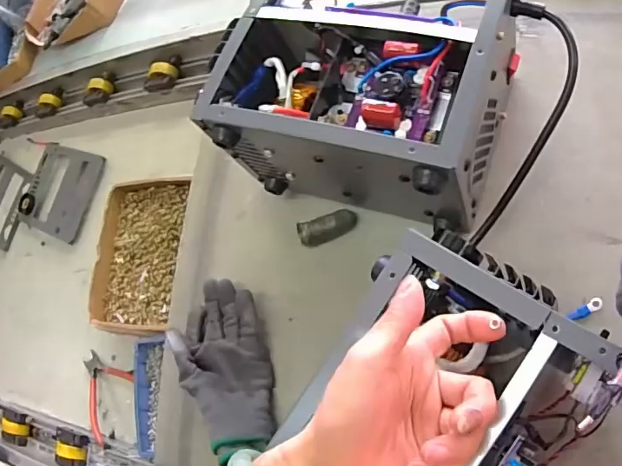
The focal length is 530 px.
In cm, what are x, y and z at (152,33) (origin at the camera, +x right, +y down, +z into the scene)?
(-25.5, -30.1, 75.9)

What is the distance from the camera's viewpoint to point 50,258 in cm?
82.4

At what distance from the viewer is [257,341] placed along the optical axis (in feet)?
1.71

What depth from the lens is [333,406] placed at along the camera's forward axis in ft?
0.82

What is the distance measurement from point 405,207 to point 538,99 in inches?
7.08

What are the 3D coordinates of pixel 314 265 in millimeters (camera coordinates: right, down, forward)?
(4, 32, 536)

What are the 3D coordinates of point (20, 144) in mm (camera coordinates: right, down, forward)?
(-602, -174, 963)

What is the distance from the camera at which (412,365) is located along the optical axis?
0.28 meters

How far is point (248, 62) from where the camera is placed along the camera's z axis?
0.48 meters

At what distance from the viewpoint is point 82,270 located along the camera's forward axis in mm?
778

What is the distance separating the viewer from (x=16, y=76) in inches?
36.40

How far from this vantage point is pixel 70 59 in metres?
0.87

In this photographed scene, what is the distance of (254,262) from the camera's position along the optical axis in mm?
563
